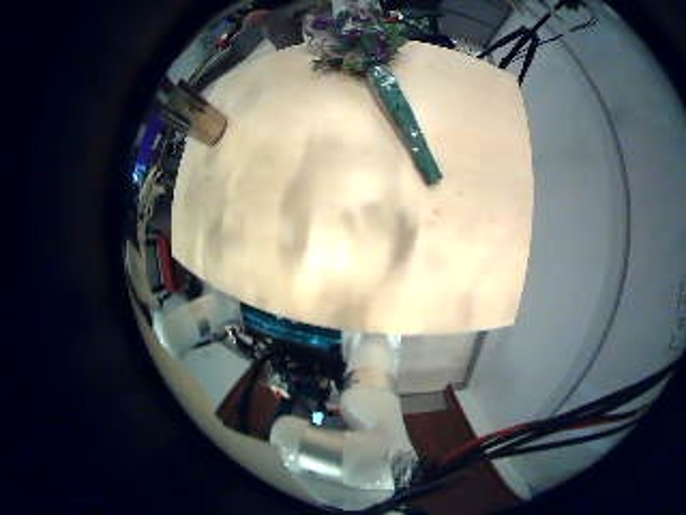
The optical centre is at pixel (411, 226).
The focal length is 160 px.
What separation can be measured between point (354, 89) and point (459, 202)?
1.140 ft

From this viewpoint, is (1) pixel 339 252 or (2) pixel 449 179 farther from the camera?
(2) pixel 449 179

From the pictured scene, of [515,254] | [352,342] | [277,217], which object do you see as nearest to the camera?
[277,217]

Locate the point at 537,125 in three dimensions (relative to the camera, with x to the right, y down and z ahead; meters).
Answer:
(0.755, -0.611, 0.703)

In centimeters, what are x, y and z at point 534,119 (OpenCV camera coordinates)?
(75.9, -66.4, 70.9)

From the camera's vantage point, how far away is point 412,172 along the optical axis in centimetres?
30.0

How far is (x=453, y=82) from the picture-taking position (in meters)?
0.31

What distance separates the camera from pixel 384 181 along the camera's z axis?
0.958ft

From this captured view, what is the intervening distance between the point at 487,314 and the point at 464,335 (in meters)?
0.92

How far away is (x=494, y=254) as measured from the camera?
0.33 metres

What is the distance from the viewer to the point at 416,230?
302mm

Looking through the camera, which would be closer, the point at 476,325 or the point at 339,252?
the point at 339,252

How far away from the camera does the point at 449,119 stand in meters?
0.31

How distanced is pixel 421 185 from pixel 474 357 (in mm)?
1367

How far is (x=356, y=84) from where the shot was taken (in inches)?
10.98

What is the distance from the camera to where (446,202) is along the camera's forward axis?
1.024 feet

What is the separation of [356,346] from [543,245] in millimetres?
951
